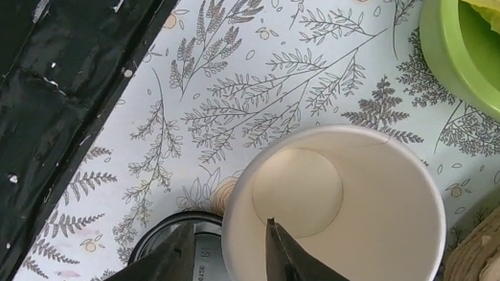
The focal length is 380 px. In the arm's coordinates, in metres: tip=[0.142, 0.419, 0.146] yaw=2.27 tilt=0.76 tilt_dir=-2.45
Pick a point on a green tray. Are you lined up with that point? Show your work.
Green tray: at (467, 58)
Spot straight below the gripper: (229, 226)
Offset right in the picture: about 0.116 m
Offset up in the picture: about 0.076 m
Picture right, in the arm's axes = (cos(yaw), sin(yaw)) = (cos(2.27), sin(2.27)) = (-0.644, 0.765)
Picture up, in the arm's axes = (-sin(yaw), cos(yaw)) = (-0.765, -0.644)
Move = offset right * picture right + offset up * picture up = 0.116 * (-0.644, 0.765) + 0.076 * (-0.765, -0.644) = (-0.133, 0.040) m
Goal = tip + move = (0.142, 0.419) + (-0.133, 0.040) = (0.009, 0.459) m
Distance to move = sqrt((-0.133)^2 + 0.040^2) = 0.139 m
Lined up (within 0.02 m)? 0.139 >= 0.02, so no
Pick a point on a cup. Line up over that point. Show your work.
Cup: at (346, 188)
Spot straight below the gripper: (229, 226)
Offset right in the picture: about 0.076 m
Offset up in the picture: about 0.004 m
Picture right, in the arm's axes = (cos(yaw), sin(yaw)) = (cos(2.27), sin(2.27)) = (-0.644, 0.765)
Picture up, in the arm's axes = (-sin(yaw), cos(yaw)) = (-0.765, -0.644)
Move = offset right * picture right + offset up * picture up = 0.076 * (-0.644, 0.765) + 0.004 * (-0.765, -0.644) = (-0.052, 0.056) m
Goal = tip + move = (0.142, 0.419) + (-0.052, 0.056) = (0.090, 0.475) m
Distance to move = sqrt((-0.052)^2 + 0.056^2) = 0.076 m
Lined up before moving (within 0.02 m)? 0.076 >= 0.02, so no
